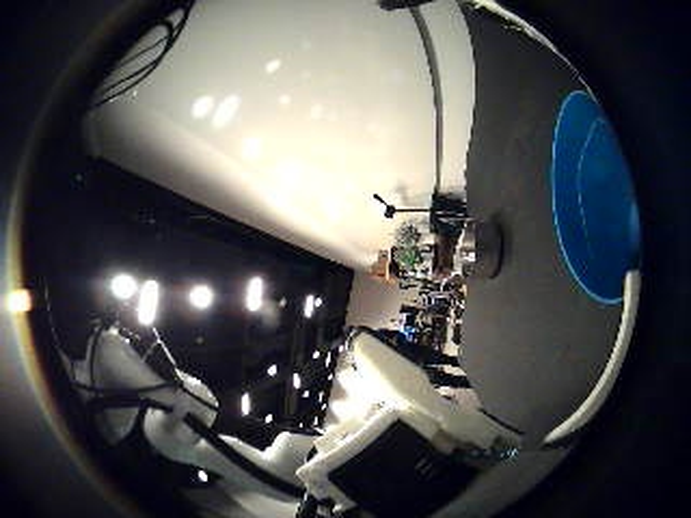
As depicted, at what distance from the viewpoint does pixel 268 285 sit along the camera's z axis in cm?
340.0

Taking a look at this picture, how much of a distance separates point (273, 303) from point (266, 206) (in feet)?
8.515

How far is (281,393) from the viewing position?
12.215 ft

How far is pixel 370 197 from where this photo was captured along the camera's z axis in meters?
1.281

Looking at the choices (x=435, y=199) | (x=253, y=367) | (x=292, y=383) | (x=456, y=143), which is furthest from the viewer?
(x=292, y=383)

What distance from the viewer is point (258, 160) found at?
968mm

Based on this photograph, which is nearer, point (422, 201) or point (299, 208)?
point (422, 201)

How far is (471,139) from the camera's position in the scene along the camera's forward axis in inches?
20.02

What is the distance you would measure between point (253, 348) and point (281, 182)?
3.593 metres

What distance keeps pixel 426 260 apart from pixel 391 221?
516mm

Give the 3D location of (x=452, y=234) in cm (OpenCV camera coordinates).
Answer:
(95.1, -18.8, 133.4)

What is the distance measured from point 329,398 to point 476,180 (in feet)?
27.552

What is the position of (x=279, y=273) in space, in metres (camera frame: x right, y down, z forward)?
(-1.555, 0.417, 3.637)

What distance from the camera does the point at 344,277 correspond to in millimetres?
6192

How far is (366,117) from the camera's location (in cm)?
60.1

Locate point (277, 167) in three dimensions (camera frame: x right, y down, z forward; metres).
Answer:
(-0.498, -0.628, 1.040)

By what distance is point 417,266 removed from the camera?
162.0 cm

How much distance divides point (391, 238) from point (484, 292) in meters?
1.761

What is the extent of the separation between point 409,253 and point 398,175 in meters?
0.804

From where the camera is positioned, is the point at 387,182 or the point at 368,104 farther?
the point at 387,182

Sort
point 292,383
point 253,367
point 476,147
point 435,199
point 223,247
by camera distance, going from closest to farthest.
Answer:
point 476,147 → point 435,199 → point 223,247 → point 253,367 → point 292,383

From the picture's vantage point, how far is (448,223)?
4.349 ft

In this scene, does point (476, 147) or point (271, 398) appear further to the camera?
point (271, 398)
